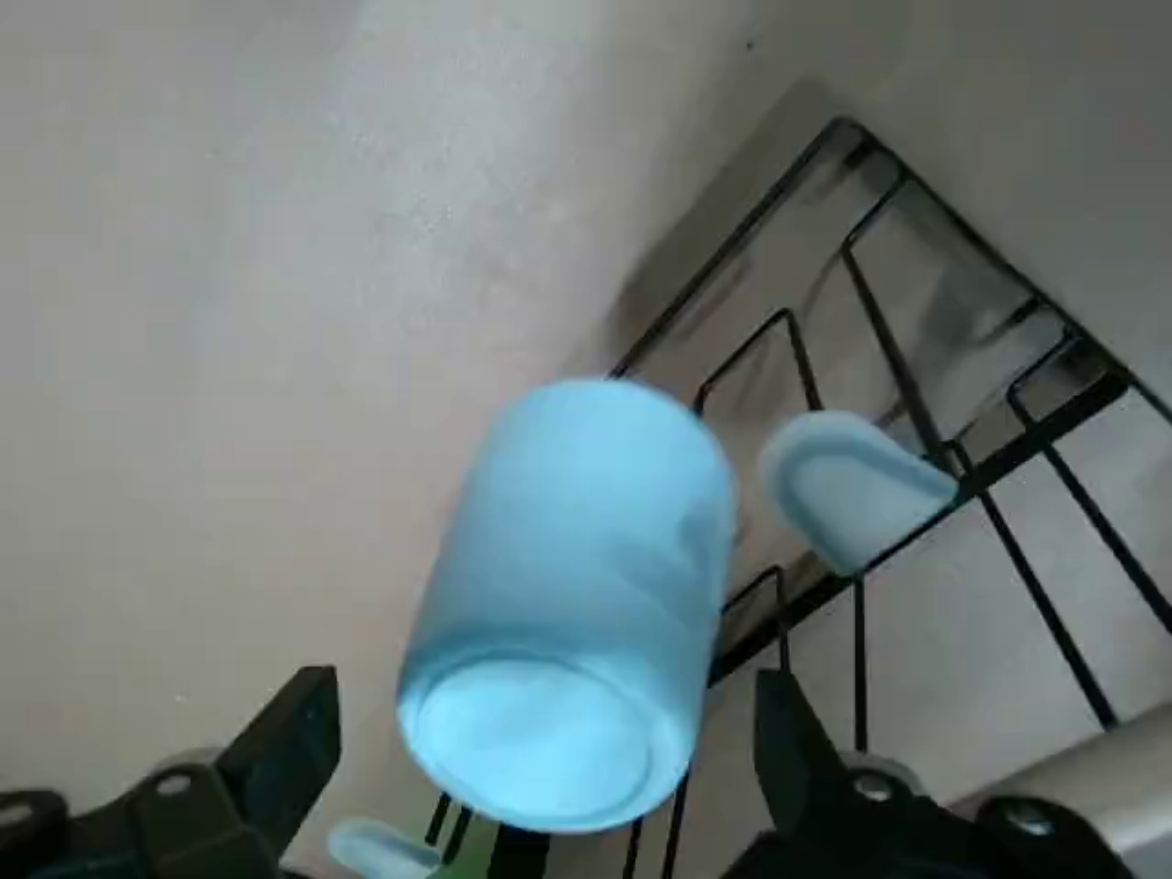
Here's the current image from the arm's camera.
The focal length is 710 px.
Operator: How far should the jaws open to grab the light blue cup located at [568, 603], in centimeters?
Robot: 5.9 centimeters
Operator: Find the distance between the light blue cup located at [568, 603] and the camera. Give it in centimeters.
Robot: 12.6 centimeters
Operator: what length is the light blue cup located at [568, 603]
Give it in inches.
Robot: 3.8 inches
